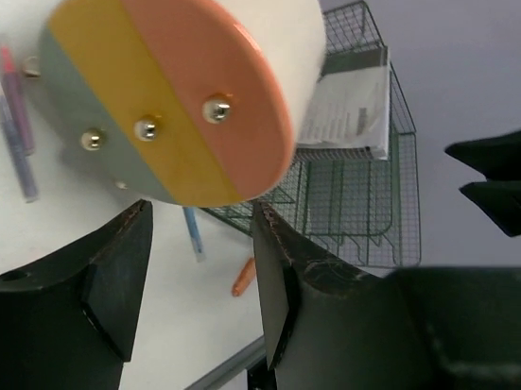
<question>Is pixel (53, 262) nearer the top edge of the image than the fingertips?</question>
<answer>No.</answer>
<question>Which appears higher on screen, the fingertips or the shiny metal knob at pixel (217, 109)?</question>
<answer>The shiny metal knob at pixel (217, 109).</answer>
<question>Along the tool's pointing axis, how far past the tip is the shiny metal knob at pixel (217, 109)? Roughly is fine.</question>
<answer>Roughly 13cm.</answer>
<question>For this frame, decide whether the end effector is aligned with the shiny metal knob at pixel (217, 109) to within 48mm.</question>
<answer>No.</answer>
